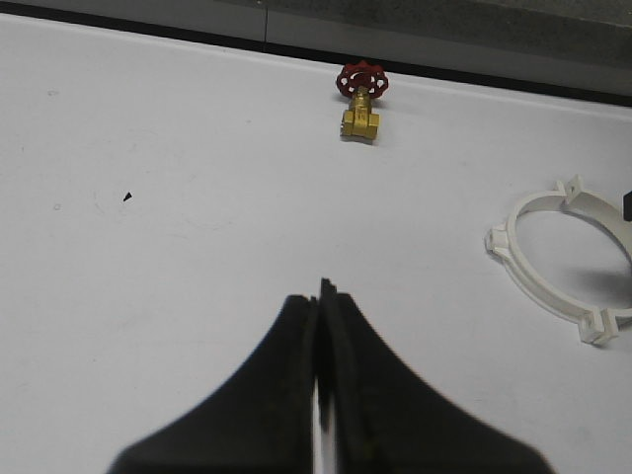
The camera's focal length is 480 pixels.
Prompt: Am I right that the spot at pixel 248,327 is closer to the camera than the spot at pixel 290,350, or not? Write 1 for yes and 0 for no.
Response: 0

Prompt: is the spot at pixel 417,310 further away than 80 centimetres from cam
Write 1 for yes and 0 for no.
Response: 0

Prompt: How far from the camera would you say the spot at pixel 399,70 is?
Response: 56.0 centimetres

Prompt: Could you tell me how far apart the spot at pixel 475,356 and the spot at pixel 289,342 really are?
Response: 28.6 centimetres

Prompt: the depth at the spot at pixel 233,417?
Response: 6.7 centimetres

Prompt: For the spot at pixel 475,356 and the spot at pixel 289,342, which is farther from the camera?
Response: the spot at pixel 475,356

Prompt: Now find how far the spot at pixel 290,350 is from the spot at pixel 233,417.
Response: 2.5 centimetres

